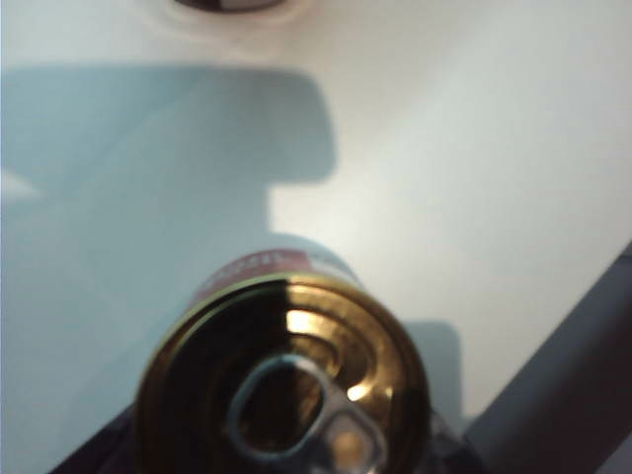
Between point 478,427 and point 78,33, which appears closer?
point 78,33

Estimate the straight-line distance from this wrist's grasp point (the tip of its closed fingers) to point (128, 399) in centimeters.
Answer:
4.6

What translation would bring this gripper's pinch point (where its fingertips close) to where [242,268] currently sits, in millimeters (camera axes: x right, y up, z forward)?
(-11, 31, 14)

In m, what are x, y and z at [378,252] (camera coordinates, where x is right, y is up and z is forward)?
(0.015, -0.004, 0.121)

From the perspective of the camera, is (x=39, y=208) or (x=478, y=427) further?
(x=478, y=427)

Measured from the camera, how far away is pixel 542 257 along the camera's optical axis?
128mm

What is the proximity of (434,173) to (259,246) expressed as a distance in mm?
51

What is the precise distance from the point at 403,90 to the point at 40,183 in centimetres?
9.2

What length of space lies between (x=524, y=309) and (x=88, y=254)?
0.386 ft

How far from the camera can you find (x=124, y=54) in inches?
4.19

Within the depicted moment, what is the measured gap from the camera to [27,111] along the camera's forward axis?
0.105m

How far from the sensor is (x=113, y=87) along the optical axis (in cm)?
10.7

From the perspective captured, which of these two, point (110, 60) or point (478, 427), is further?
point (478, 427)

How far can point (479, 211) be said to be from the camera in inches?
4.87

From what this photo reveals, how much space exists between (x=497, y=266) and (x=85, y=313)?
0.109 metres

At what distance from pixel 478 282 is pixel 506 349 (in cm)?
2.2

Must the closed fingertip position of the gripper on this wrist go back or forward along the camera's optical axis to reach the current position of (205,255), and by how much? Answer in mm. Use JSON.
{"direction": "forward", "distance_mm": 19}

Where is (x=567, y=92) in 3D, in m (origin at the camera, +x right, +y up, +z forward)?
(0.067, 0.040, 0.124)

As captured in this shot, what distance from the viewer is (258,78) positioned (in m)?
0.111

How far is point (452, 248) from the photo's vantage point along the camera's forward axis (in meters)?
0.124

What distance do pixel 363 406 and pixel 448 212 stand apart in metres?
0.058

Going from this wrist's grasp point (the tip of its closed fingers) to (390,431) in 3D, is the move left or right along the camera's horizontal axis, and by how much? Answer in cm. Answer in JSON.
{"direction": "right", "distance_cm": 2.2}

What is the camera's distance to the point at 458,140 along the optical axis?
0.121m

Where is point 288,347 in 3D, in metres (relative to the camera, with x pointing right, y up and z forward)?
(-0.007, -0.021, 0.088)

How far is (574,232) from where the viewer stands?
5.06 inches
